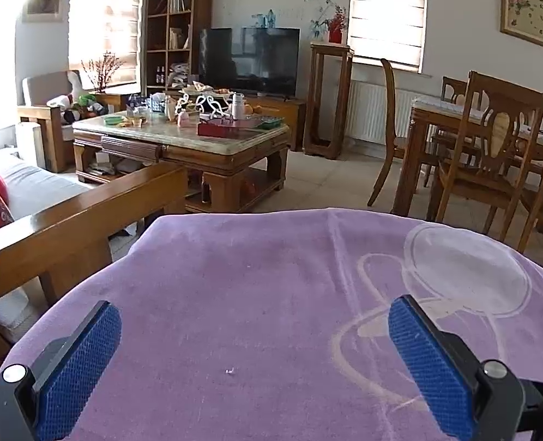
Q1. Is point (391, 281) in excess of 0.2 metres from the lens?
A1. yep

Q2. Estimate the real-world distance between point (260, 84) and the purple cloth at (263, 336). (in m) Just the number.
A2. 3.59

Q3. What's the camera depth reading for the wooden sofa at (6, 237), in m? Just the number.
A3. 0.56

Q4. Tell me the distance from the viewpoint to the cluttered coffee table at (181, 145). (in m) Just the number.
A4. 1.75

